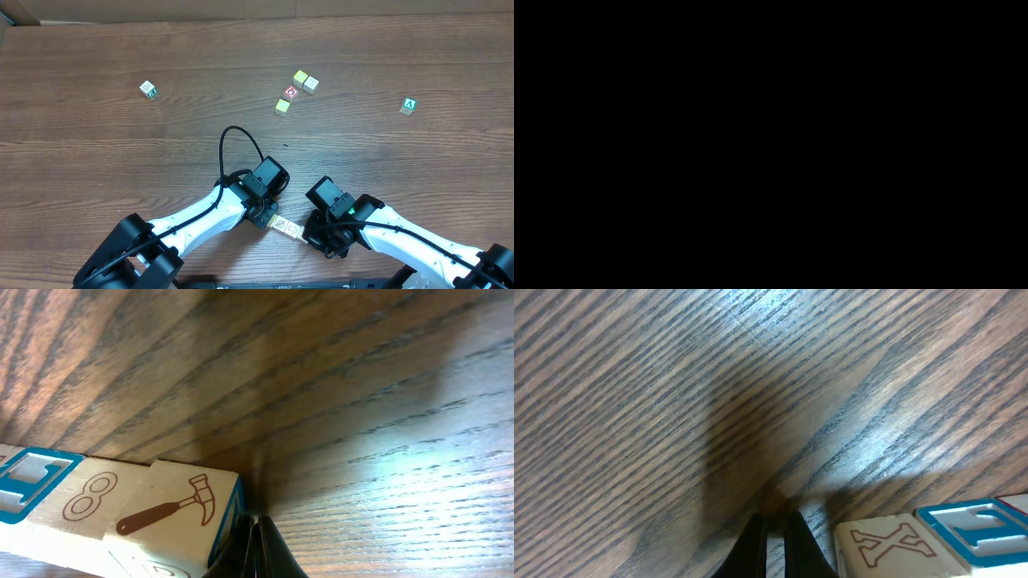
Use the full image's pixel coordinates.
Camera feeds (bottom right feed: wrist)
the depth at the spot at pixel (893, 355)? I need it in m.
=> I'd say 0.081 meters.
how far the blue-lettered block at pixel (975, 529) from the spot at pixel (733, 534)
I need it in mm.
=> Roughly 81 millimeters in a straight line.
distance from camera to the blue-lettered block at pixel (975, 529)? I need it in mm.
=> Maybe 82 millimeters.
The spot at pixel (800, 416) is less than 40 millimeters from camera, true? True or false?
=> false
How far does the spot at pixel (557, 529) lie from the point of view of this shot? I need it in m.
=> The camera is 0.097 meters from the spot at pixel (557, 529).
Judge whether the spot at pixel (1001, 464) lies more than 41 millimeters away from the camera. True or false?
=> true
